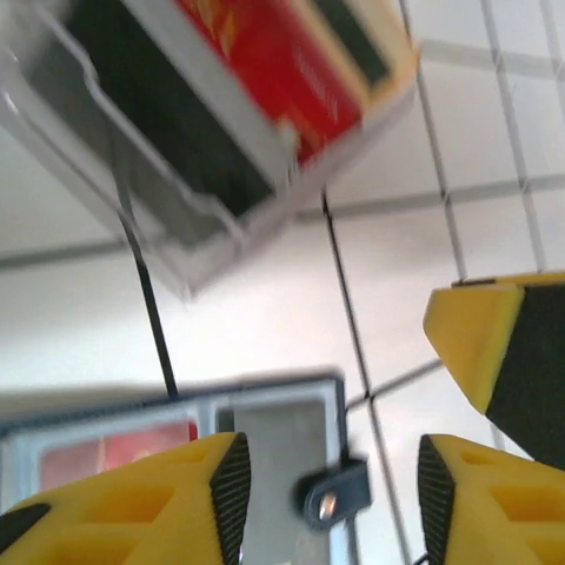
<question>The red credit card at (x=265, y=44), left or right of the fingertips, and how much? Measure in centimeters. Count right as positive.</question>
<answer>-2.4</answer>
<question>Is the gripper going to be short of the red credit card at (x=265, y=44) even after moving 23 cm in the direction it points?</question>
<answer>no</answer>
<question>camera image wise should i go up or down to be aiming at the red credit card at (x=265, y=44)</question>
<answer>up</answer>
